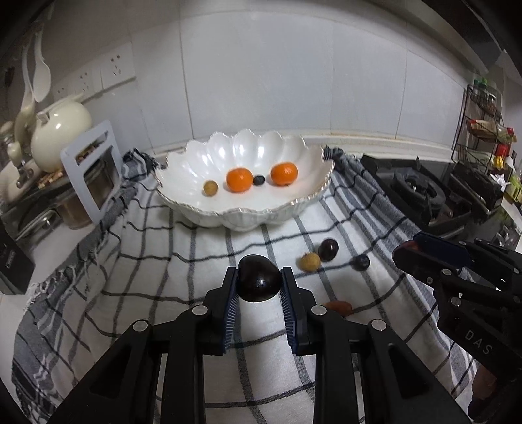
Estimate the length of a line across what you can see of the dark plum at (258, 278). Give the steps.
True size ≈ 2.8 cm
Edge pixels: (257, 302), (261, 255)
Size in the image = sqrt((261 - 257)^2 + (302 - 255)^2) = 47 px
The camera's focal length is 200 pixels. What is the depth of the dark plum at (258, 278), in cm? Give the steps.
Depth = focal length * true size / size in the image = 200 * 2.8 / 47 = 11.9 cm
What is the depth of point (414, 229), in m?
0.215
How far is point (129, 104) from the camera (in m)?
0.321
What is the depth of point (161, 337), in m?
0.061
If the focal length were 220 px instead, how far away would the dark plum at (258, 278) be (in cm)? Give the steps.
Depth = focal length * true size / size in the image = 220 * 2.8 / 47 = 13.1 cm
